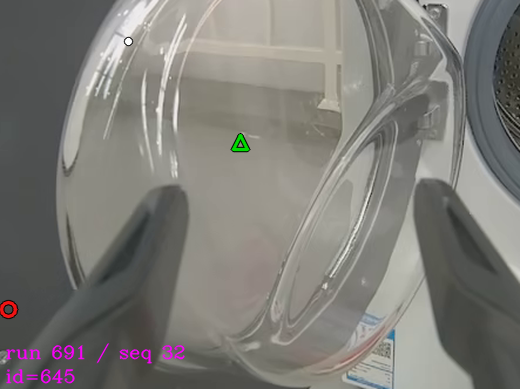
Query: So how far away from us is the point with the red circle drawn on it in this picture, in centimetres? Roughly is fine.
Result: 26 centimetres
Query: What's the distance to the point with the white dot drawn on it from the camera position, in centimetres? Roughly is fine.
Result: 27 centimetres
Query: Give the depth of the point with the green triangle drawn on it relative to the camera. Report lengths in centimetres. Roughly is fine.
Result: 30 centimetres
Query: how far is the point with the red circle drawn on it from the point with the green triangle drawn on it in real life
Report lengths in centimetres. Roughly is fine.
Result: 13 centimetres
